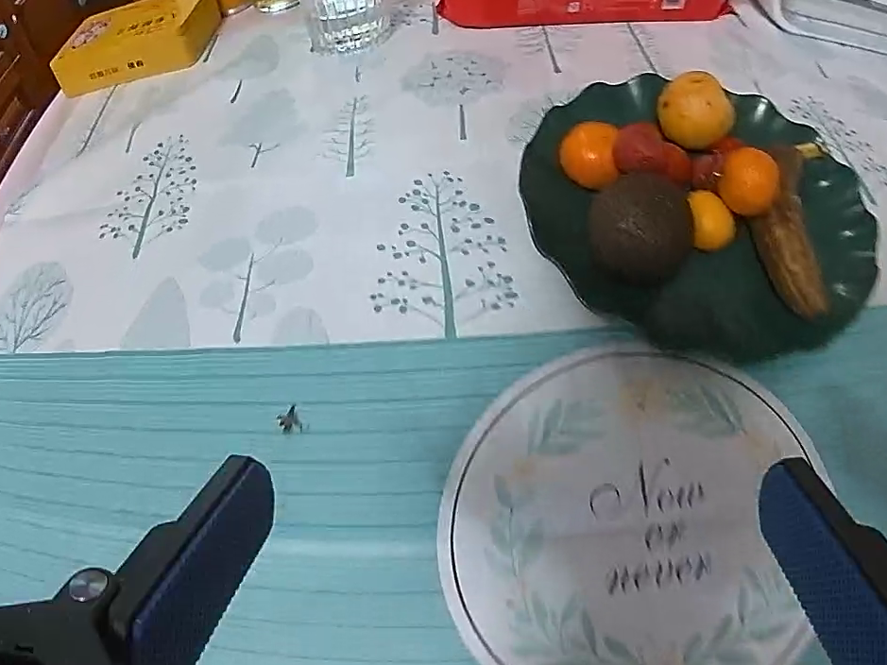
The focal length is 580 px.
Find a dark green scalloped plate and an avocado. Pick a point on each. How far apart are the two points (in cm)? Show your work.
Dark green scalloped plate: pixel (720, 303), depth ≈ 32.8 cm
Avocado: pixel (641, 218), depth ≈ 29.9 cm
Gap across the image ≈ 7.1 cm
Depth gap = 32.8 − 29.9 = 2.9 cm
Total distance = √(gap across the image² + depth gap²) = √(7.1² + 2.9²) = 7.7 cm
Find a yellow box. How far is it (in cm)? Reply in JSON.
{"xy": [153, 35], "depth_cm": 44.9}
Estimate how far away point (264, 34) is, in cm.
51.1
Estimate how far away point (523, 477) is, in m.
0.278
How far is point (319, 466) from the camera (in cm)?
27.8
